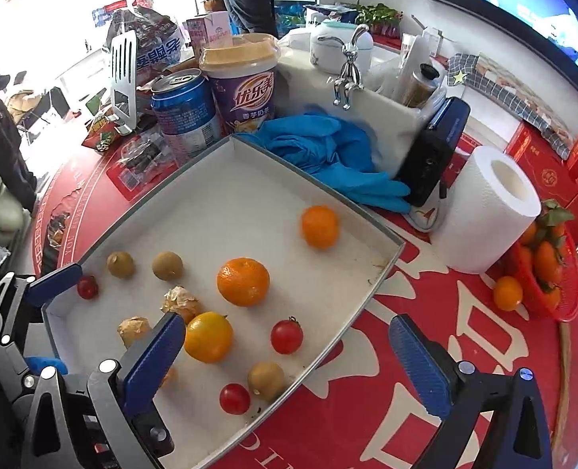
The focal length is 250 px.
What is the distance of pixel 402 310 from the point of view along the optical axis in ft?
0.599

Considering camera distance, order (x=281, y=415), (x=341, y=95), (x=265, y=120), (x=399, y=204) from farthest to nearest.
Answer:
(x=265, y=120) > (x=399, y=204) > (x=341, y=95) > (x=281, y=415)

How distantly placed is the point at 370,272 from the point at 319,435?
0.458 ft

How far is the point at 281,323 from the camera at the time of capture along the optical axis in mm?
163

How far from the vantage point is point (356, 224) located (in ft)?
0.668

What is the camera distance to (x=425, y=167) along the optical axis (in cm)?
19.4

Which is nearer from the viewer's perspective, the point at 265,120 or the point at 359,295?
the point at 359,295

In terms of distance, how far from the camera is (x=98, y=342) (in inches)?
6.34

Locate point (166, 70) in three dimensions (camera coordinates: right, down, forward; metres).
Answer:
(-0.169, -0.232, 0.255)

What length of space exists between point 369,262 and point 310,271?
53 millimetres

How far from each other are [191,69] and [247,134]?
9.9 centimetres

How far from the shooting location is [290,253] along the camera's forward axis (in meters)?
0.209

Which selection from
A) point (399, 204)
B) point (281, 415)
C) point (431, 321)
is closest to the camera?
point (281, 415)

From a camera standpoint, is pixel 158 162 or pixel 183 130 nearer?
pixel 183 130

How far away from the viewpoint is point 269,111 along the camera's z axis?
24.5cm

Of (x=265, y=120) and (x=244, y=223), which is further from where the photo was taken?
(x=265, y=120)

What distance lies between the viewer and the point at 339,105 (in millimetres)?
209

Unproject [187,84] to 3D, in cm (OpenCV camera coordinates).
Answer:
(-9.2, -13.9, 18.1)

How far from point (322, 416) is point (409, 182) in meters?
0.220

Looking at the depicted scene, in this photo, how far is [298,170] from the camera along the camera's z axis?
21.5cm

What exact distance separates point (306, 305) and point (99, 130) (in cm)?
42.5

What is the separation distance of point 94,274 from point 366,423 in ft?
0.924

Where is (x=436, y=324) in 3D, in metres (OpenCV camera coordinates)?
(0.128, 0.076, 0.174)
